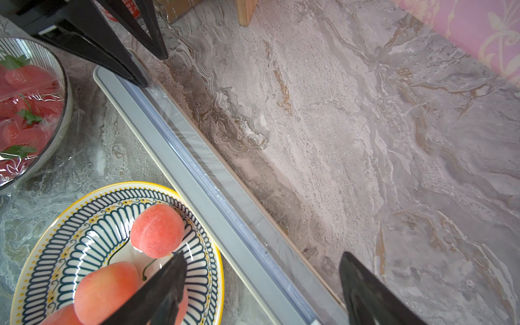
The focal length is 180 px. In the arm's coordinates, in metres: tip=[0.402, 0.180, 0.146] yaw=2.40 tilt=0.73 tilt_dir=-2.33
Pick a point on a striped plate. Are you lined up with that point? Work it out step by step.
Striped plate: pixel (82, 243)
Going straight down, the gripper lands at: (260, 243)
Offset right in the picture ≈ -0.206 m
Offset up in the picture ≈ -0.011 m
Picture right, in the arm's axes = (cos(yaw), sin(yaw)) = (cos(2.40), sin(2.40)) = (-0.737, 0.675)
Picture up, in the arm's axes = (-sin(yaw), cos(yaw)) = (-0.675, -0.737)
Move = offset right × picture right + offset up × picture up = -0.206 × (-0.737, 0.675) + (-0.011) × (-0.675, -0.737) = (0.159, -0.131) m
Target = tip + move = (0.402, 0.180) + (0.159, -0.131) = (0.561, 0.049) m
Length of the move = √(0.159² + (-0.131)²) = 0.206 m
Lined up (within 0.02 m)? 0.206 ≥ 0.02, so no
